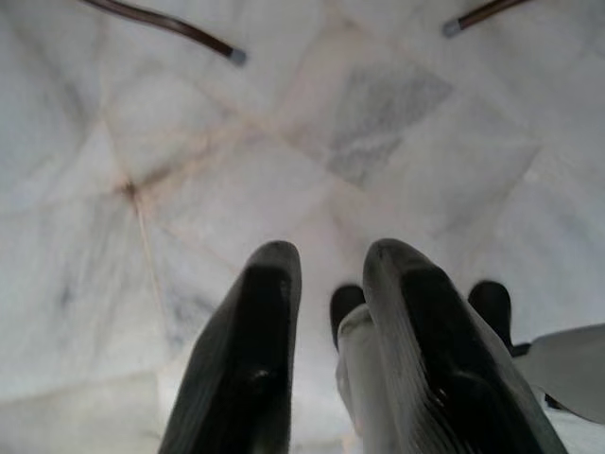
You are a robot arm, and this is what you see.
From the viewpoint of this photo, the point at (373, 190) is 26.2in away.
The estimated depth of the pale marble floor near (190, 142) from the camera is 26.8in.
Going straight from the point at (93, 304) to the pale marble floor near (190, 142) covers 13.0in.
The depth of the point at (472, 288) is 25.4in.
